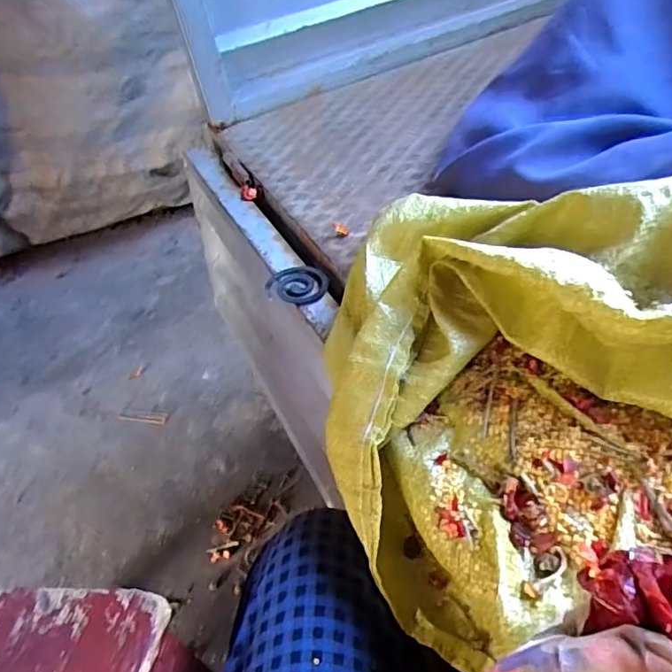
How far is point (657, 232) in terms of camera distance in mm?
408

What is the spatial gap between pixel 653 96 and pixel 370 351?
437mm

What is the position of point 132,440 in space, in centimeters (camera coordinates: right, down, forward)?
(-48.0, 24.6, 131.5)

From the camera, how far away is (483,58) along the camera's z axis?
2.981 feet

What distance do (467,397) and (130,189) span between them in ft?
6.023

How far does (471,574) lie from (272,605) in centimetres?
16.3

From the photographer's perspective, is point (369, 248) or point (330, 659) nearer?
point (330, 659)

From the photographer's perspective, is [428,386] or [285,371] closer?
[428,386]

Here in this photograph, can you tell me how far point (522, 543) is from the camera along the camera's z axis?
0.348 meters

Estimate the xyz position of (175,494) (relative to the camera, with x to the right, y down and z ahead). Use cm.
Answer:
(-32.8, 32.5, 114.2)

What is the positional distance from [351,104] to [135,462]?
2.922ft

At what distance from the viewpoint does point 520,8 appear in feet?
3.144

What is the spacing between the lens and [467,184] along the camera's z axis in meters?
0.553

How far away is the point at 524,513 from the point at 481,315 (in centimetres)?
15.5

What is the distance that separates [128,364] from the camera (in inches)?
60.59

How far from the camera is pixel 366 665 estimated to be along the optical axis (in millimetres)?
391

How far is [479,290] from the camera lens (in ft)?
1.442

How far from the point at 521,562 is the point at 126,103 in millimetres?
1625

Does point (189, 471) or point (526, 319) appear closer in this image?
point (526, 319)

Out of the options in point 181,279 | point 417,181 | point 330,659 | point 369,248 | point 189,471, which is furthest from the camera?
point 181,279

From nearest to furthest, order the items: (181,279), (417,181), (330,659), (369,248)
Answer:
(330,659) < (369,248) < (417,181) < (181,279)

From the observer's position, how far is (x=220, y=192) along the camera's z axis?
0.758 m

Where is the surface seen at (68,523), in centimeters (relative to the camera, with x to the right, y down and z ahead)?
(-56.8, 39.8, 118.8)
